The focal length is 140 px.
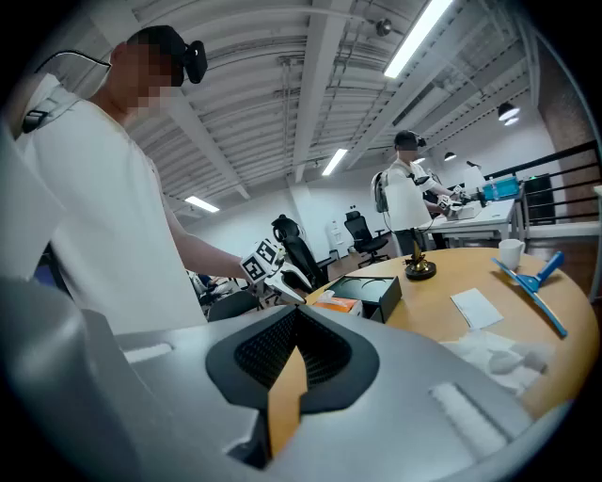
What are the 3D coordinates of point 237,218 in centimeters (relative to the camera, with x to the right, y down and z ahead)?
(-188.8, -56.3, 394.9)

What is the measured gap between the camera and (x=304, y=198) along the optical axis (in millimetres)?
4072

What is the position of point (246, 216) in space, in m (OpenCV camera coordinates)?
(-1.604, -0.644, 3.980)

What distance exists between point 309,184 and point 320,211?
0.867 metres

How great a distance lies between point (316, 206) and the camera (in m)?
4.151

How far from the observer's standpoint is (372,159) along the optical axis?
169.27 inches

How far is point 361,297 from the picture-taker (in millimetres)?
408

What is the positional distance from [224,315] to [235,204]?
12.182 feet

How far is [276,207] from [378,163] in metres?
3.886

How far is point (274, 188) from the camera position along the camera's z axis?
4.090 m

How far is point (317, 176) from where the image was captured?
418.6 centimetres

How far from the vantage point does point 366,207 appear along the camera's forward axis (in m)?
4.290

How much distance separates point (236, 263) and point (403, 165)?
1.403 metres

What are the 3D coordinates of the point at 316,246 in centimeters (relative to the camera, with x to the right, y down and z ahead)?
(43.0, 23.7, 410.6)

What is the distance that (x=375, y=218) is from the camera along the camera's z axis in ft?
14.028

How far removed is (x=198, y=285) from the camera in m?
2.411

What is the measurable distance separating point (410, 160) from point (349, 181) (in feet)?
11.751
